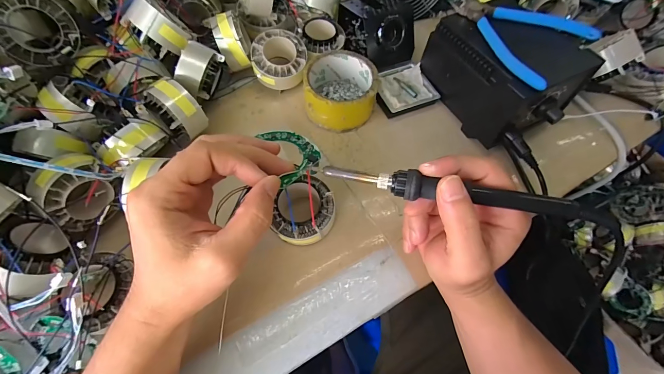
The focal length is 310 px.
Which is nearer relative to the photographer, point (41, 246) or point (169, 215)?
point (169, 215)

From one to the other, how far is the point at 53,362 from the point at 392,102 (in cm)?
39.0

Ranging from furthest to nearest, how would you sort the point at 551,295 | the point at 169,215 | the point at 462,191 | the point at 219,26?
the point at 551,295 > the point at 219,26 > the point at 462,191 > the point at 169,215

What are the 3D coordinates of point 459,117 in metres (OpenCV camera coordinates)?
(0.153, -0.083, 0.369)

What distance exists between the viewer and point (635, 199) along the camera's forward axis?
64.2 centimetres

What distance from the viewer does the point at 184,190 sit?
18.5 cm

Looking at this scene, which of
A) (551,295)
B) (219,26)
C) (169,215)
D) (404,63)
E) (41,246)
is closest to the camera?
(169,215)

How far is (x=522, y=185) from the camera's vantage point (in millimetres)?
344

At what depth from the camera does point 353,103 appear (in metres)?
0.335

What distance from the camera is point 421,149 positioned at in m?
0.366

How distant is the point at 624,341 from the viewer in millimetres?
573

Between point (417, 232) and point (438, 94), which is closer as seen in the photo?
point (417, 232)

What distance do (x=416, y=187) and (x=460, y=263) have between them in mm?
59

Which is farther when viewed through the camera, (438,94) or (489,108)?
(438,94)

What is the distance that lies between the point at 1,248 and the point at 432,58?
45.1 cm

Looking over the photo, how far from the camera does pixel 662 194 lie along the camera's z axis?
66.4 cm

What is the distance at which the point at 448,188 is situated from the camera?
20.2 centimetres

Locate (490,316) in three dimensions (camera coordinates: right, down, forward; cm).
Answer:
(13.0, 10.6, 25.2)

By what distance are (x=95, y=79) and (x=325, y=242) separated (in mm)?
307

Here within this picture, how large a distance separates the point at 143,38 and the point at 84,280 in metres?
0.244

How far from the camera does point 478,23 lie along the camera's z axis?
328 millimetres

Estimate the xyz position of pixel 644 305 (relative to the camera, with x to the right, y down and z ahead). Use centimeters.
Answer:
(61.8, 23.5, 60.8)

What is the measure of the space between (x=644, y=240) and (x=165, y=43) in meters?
0.930
